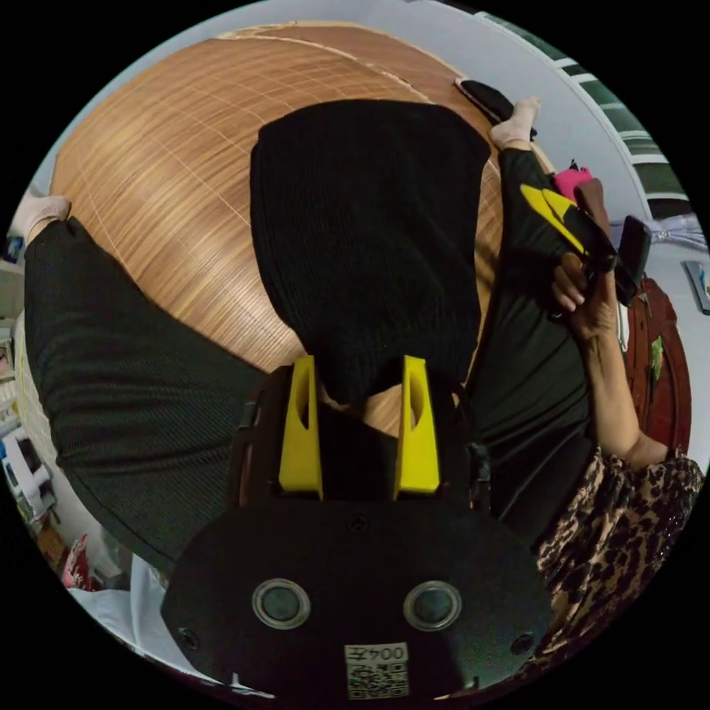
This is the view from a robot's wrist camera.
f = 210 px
Give me the direct distance from the spot at column 500, row 217 to the spot at column 187, row 251. Measure in meters. Reply in plain English. The distance from the spot at column 500, row 217 to the spot at column 187, row 251 is 0.771 m.
which one is more distant the spot at column 189, row 250 or the spot at column 500, row 217
Reply in plain English. As for the spot at column 189, row 250 and the spot at column 500, row 217, the farther away is the spot at column 500, row 217.
What's the distance from my viewpoint to the spot at column 497, row 196 (meters)? Reply in plain English. Measured from the camera, the spot at column 497, row 196 is 0.452 m away.
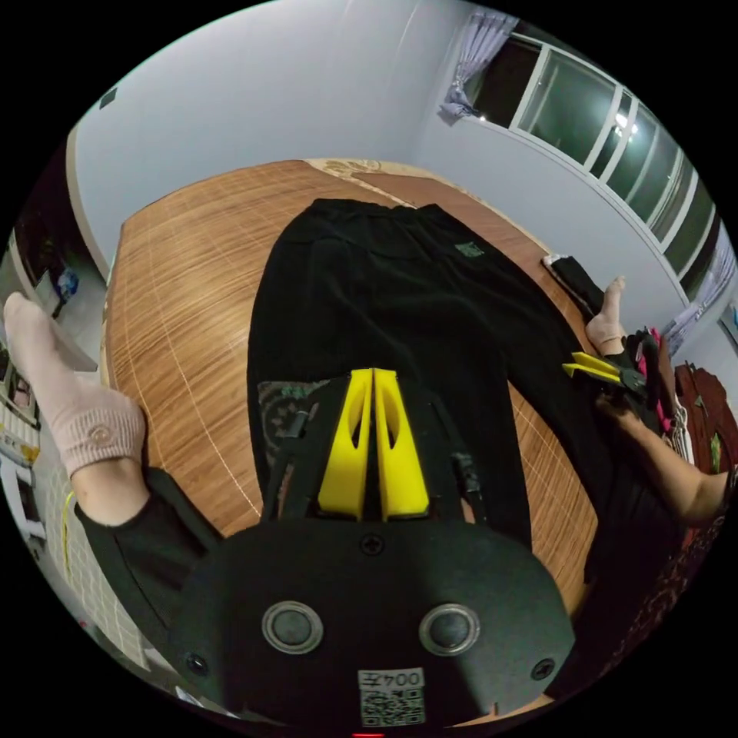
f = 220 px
Give me the direct distance from the spot at column 414, row 361 to the spot at column 282, row 354. Measure in meters. Reply in plain English. The distance from the spot at column 414, row 361 to the spot at column 282, row 354 is 0.193 m.
which one is more distant the spot at column 466, row 383 or the spot at column 282, row 354
Reply in plain English. As for the spot at column 466, row 383 and the spot at column 282, row 354, the farther away is the spot at column 466, row 383.
What's the distance from my viewpoint to the spot at column 277, row 275 (meters)? Reply in plain English. Measured from the camera, the spot at column 277, row 275 is 0.332 m away.
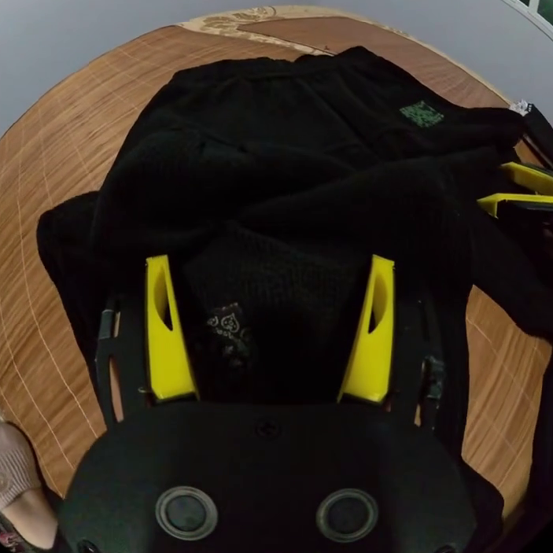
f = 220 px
Give me the direct distance from the spot at column 404, row 112 to the spot at column 105, row 95. Measure in meters. Reply in plain English. The distance from the spot at column 404, row 112 to the spot at column 105, row 95 is 0.667 m.
What's the distance from my viewpoint to the spot at column 400, row 128 (meters)? Reply in plain English. Measured from the camera, the spot at column 400, row 128 is 0.251 m away.
